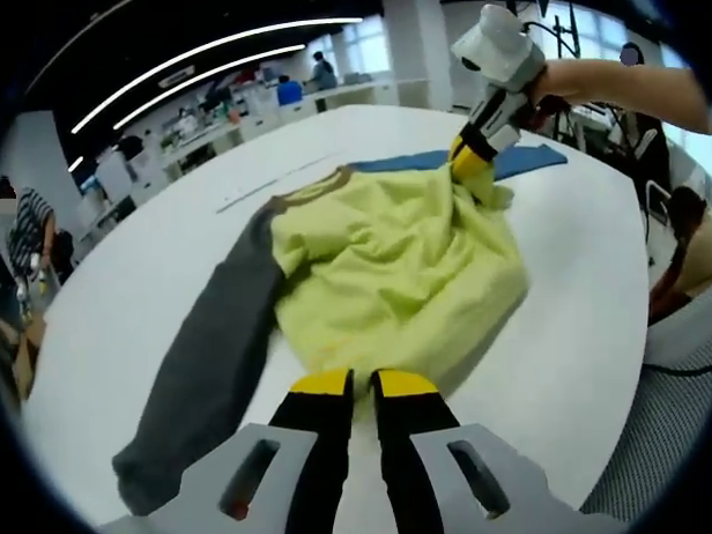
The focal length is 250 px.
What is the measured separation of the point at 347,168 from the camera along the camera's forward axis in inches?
14.76

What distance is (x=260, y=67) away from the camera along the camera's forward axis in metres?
3.908

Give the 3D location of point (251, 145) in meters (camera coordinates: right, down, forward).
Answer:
(-0.380, -0.439, 0.751)

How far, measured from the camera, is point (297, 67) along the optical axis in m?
4.119

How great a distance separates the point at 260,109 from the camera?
1.874 m

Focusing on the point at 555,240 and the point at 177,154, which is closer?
the point at 555,240

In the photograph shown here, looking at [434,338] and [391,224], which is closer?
[434,338]

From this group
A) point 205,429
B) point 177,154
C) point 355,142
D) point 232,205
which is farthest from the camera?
point 177,154

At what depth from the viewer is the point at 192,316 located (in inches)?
8.41

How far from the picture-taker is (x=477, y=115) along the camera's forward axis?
0.207 meters

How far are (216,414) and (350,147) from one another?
50.8 cm

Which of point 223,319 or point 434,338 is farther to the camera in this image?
point 223,319

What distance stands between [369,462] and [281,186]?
40.2 cm

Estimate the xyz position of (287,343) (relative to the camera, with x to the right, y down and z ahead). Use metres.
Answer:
(-0.054, 0.060, 0.179)

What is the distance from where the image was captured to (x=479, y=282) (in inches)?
6.04

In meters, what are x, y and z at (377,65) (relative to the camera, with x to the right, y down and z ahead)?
(0.393, -3.915, 3.565)

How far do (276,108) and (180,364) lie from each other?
247.7 cm

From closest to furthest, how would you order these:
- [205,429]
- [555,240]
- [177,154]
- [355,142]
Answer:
1. [205,429]
2. [555,240]
3. [355,142]
4. [177,154]

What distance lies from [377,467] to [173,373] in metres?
0.192

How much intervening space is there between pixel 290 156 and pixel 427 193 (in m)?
0.398

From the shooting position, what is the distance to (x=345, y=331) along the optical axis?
0.176 m

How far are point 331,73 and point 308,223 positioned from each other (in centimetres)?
461.5

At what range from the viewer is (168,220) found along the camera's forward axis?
0.440 meters
